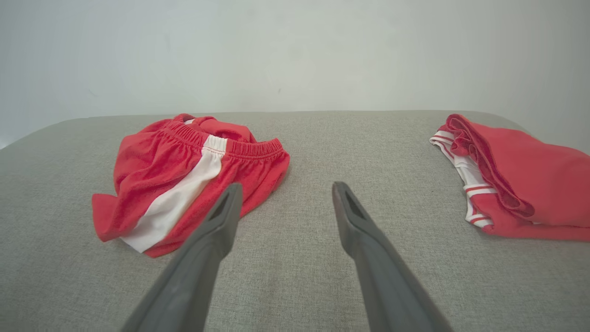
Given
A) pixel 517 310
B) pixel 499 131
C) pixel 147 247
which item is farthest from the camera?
pixel 499 131

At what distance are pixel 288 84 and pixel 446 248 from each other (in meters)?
0.533

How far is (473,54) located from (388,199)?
515 mm

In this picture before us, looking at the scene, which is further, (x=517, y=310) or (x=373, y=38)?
(x=373, y=38)

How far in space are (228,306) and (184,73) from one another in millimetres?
631

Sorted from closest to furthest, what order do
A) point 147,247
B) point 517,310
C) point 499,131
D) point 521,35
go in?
point 517,310 → point 147,247 → point 499,131 → point 521,35

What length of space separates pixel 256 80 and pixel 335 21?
0.768 ft

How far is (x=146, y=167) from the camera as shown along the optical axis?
217 mm

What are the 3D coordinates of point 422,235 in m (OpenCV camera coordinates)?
(0.115, 0.047, 0.204)

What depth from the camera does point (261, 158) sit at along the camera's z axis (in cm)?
23.8

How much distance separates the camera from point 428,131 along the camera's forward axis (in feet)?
1.154

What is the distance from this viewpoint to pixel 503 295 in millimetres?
164

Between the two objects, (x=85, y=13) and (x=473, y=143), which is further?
(x=85, y=13)

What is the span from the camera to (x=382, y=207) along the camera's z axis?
0.757 ft

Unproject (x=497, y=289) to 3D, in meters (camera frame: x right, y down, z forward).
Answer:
(0.155, 0.081, 0.167)

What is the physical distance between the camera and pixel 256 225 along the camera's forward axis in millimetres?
226

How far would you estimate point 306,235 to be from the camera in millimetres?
213

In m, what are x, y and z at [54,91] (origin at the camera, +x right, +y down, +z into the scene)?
(-0.749, -0.286, 0.664)

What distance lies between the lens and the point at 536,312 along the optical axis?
0.153m

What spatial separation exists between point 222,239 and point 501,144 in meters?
0.305

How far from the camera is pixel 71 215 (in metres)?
0.251

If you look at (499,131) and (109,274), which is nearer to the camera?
(109,274)

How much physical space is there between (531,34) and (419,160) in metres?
0.498
